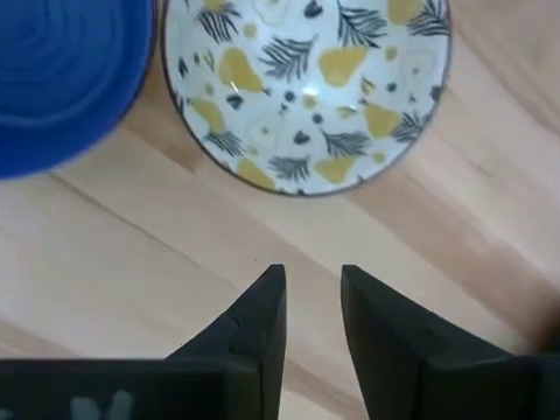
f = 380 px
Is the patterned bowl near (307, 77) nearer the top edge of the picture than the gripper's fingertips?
Yes.
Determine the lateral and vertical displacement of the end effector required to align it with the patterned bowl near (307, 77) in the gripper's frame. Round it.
It's 1 centimeter right and 5 centimeters up.
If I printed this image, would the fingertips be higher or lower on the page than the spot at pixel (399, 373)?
The fingertips are higher in the image.
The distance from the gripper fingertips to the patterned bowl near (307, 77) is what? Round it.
About 13 centimeters from the patterned bowl near (307, 77).
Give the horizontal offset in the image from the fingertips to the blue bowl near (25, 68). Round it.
From here, 12 centimeters left.
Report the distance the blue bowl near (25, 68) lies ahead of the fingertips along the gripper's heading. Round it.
About 8 centimeters.
